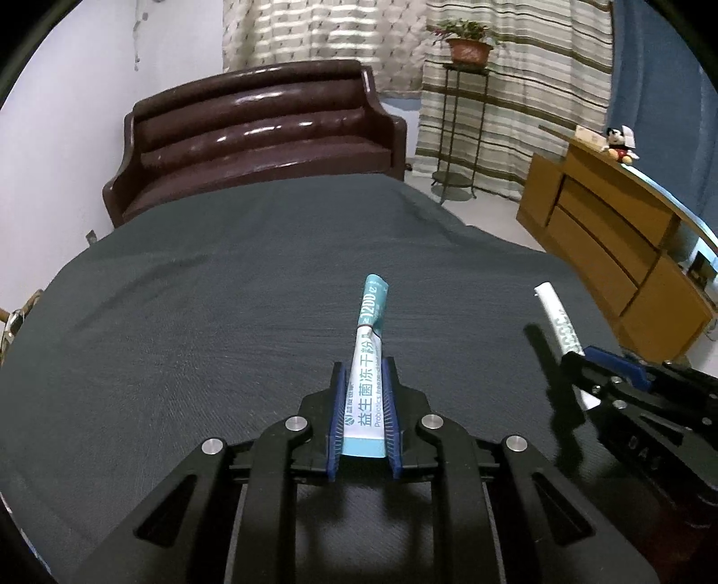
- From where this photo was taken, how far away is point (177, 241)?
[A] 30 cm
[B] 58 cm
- [A]
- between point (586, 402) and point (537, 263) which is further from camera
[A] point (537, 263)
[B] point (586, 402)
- [A]
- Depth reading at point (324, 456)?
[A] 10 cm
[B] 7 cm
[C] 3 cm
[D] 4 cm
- [B]
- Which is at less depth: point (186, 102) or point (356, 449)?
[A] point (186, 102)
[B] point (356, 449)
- [B]
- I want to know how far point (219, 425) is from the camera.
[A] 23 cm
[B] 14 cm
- [B]
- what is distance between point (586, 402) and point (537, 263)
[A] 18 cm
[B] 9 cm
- [A]
